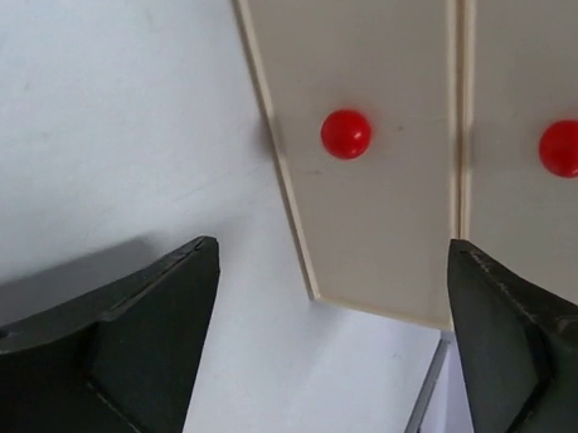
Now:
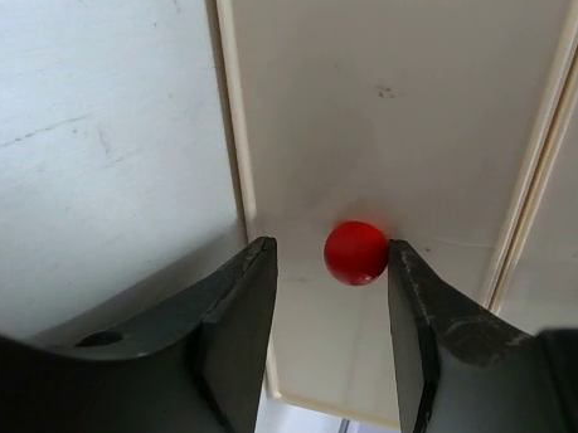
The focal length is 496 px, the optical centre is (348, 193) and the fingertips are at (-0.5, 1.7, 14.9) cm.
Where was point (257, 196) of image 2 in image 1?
[273, 100]
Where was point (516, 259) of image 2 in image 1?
[469, 127]
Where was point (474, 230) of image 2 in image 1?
[431, 105]
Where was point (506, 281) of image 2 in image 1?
[467, 149]
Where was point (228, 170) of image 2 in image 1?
[247, 79]
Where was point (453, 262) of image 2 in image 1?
[424, 137]
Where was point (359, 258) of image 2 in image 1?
[348, 137]
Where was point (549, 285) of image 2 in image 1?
[498, 147]
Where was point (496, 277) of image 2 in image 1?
[456, 145]
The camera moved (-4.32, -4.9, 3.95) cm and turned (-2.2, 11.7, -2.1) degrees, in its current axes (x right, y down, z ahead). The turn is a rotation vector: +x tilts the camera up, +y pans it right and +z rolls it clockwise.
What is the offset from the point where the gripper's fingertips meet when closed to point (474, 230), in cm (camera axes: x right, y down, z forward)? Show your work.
Match in image 1: (431, 105)
Lens distortion: small
Corrected for the turn = (431, 105) rotated by (2.2, -11.7, 2.1) degrees = (333, 88)
Parallax in y = 88 - 230 = -142 px
Pixels from centre = 88 - 193 = -105 px
Depth = (focal length · move down - pixels from centre · move ahead) / parallax = (496 · (-4.9) - (-105) · 3.95) / (-142) = (-2430.4 - (-414.75)) / (-142) = -2015.65 / (-142) = 14.2 cm
Right of the camera = (x - centre x) · depth / focal length = (474 - 348) · 14.2 / 496 = 3.6 cm
Down from the camera = (y - centre y) · depth / focal length = (230 - 193) · 14.2 / 496 = 1.1 cm
Offset = (right, down, depth) - fingertips = (3.6, 1.1, 14.2) - (-0.5, 1.7, 14.9) = (4.1, -0.6, -0.7) cm
Between the fingers? maybe
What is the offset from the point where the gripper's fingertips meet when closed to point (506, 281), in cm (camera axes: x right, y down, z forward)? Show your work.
Match in image 1: (467, 149)
Lens distortion: small
Corrected for the turn = (467, 149) rotated by (2.2, -11.7, 2.1) degrees = (366, 134)
Parallax in y = 134 - 281 = -147 px
Pixels from centre = 134 - 193 = -59 px
Depth = (focal length · move down - pixels from centre · move ahead) / parallax = (496 · (-4.9) - (-59) · 3.95) / (-147) = (-2430.4 - (-233.05)) / (-147) = -2197.35 / (-147) = 14.9 cm
Right of the camera = (x - centre x) · depth / focal length = (506 - 348) · 14.9 / 496 = 4.7 cm
Down from the camera = (y - centre y) · depth / focal length = (281 - 193) · 14.9 / 496 = 2.6 cm
Offset = (right, down, depth) - fingertips = (4.7, 2.6, 14.9) - (-0.5, 1.7, 14.9) = (5.2, 0.9, 0.0) cm
Between the fingers? no
